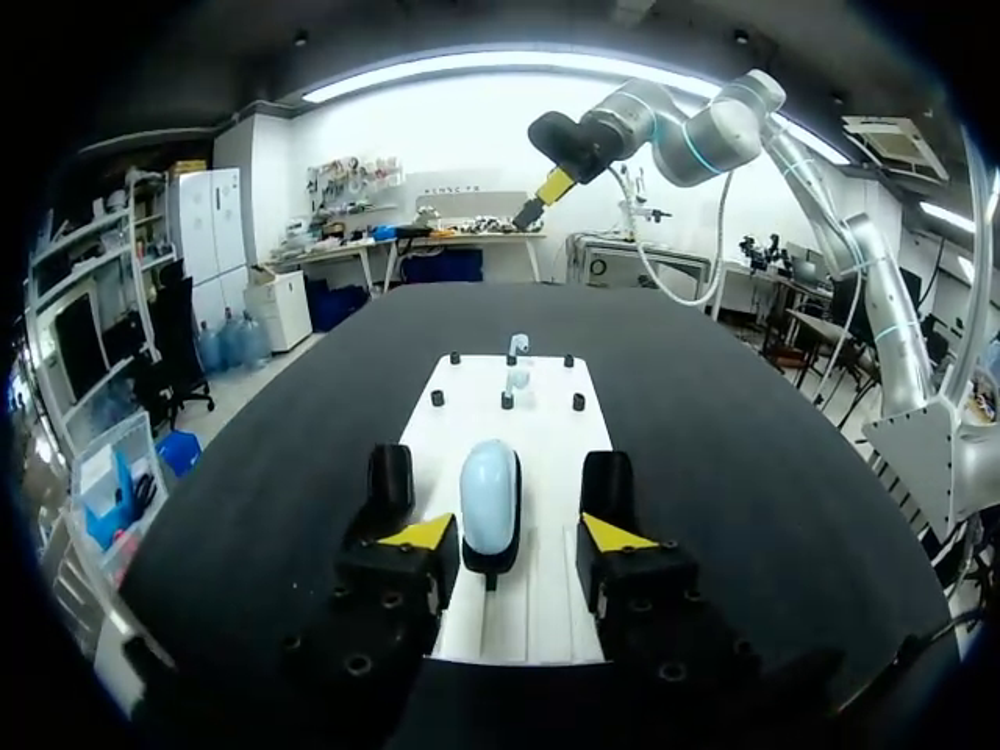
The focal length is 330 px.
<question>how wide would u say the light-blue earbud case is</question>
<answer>around 2.3 cm</answer>
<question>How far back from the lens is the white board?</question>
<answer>around 14.4 cm</answer>
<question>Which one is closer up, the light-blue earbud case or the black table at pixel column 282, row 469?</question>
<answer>the light-blue earbud case</answer>
